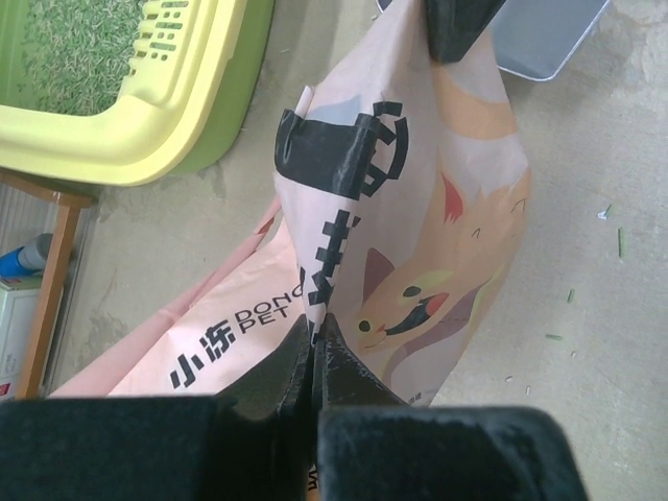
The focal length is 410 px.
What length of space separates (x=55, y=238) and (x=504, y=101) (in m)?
0.380

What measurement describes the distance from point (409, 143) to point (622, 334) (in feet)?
0.649

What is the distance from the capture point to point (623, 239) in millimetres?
233

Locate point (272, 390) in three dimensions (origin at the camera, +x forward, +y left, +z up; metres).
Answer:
(0.081, 0.013, -0.027)

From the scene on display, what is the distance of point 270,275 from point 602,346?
0.648 ft

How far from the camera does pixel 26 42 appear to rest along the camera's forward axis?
425mm

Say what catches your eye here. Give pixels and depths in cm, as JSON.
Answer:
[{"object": "pink printed bag", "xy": [418, 198], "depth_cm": 13.4}]

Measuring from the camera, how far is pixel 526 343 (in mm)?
250

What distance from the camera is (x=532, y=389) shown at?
0.248 m

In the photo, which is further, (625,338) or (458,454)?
(625,338)

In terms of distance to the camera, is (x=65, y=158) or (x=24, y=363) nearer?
(x=65, y=158)

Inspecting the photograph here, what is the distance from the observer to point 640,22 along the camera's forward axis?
0.233 metres

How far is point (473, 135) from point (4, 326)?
0.410 meters

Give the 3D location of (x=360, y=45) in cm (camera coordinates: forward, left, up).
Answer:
(11.3, -0.6, 5.8)

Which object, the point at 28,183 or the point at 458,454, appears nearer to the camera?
the point at 458,454

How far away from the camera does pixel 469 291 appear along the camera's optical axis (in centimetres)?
18.7

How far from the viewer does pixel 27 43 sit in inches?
16.70

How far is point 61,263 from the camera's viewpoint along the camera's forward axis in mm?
367
